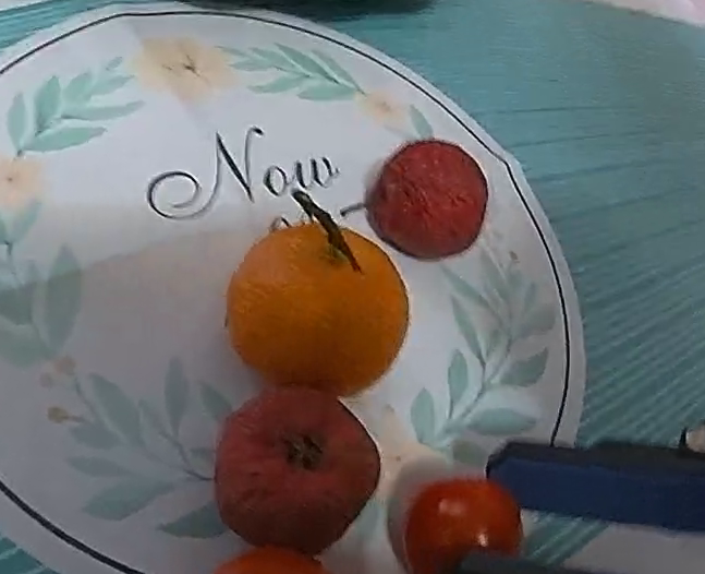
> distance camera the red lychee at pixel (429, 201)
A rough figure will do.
18 cm
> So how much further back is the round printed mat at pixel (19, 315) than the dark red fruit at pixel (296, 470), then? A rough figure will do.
2 cm
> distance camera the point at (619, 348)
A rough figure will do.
22 cm
